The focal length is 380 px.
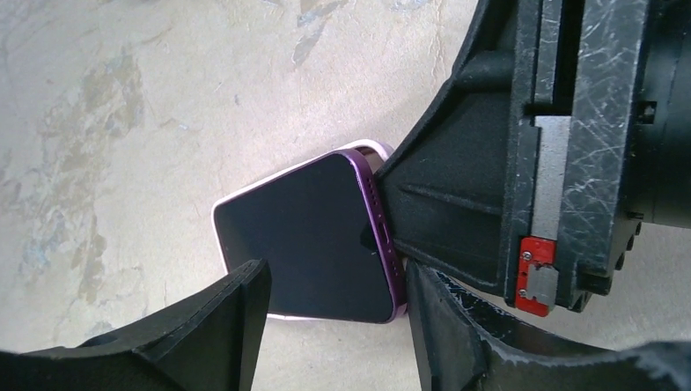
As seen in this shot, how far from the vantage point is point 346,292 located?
15.7cm

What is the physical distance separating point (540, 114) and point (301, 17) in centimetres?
21.7

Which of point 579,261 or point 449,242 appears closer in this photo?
point 579,261

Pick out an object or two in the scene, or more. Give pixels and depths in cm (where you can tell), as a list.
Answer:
- pale pink case (381,150)
- black block (302,243): 17.2 cm

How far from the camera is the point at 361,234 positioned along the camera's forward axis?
0.146 m

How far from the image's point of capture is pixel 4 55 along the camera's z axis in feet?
1.380

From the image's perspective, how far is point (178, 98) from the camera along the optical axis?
30.5 cm

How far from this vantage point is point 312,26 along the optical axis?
0.850 ft

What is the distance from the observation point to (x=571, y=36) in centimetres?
8.5

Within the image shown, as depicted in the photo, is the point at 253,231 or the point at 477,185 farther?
the point at 253,231

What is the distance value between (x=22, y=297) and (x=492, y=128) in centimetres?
44.2

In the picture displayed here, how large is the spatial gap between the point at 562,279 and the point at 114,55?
39.2 centimetres

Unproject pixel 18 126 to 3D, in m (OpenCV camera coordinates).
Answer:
(-0.333, -0.070, 0.395)

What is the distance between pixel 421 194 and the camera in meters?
0.129

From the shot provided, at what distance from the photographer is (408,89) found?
0.225 meters

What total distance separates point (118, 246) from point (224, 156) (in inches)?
4.96

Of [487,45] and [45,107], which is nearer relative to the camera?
[487,45]

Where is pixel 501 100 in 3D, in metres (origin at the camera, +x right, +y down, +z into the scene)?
(0.044, -0.027, 0.106)
